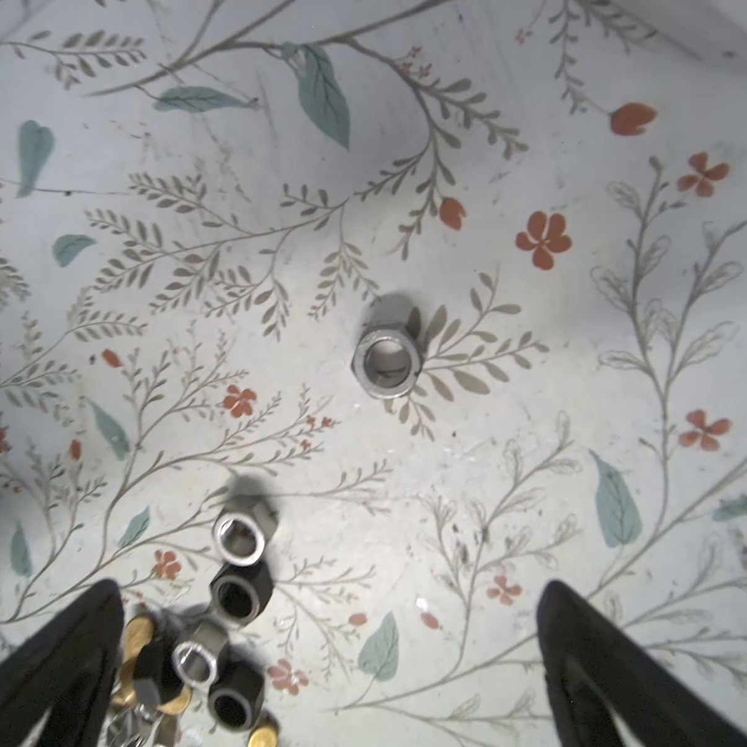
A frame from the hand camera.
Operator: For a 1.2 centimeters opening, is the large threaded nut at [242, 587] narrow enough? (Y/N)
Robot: N
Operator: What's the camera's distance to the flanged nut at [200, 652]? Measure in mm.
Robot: 192 millimeters
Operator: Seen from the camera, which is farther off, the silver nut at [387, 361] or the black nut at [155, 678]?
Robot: the black nut
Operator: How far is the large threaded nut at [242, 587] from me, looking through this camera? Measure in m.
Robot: 0.179 meters
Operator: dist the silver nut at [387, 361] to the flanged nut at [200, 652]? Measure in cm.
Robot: 15.2 centimeters
